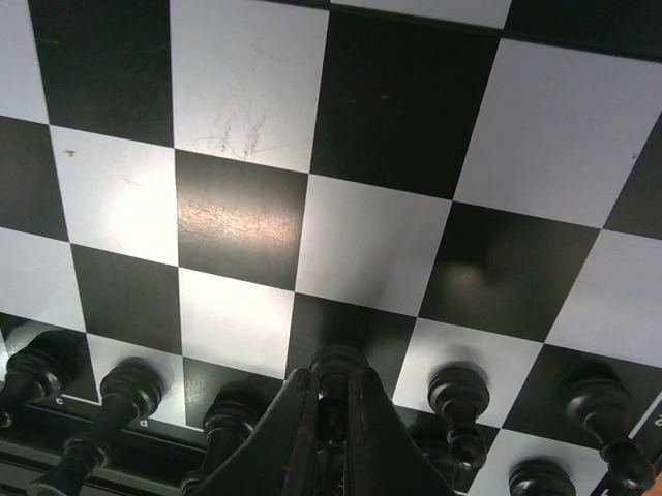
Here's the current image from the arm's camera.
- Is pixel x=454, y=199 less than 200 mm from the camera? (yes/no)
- yes
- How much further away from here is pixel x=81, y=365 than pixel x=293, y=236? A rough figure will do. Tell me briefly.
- Roughly 34 mm.
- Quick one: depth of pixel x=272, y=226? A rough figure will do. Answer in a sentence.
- I'd say 96 mm.
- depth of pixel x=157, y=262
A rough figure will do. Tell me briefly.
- Somewhere near 107 mm.
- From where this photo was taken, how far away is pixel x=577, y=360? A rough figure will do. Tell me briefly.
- Roughly 100 mm from the viewpoint.
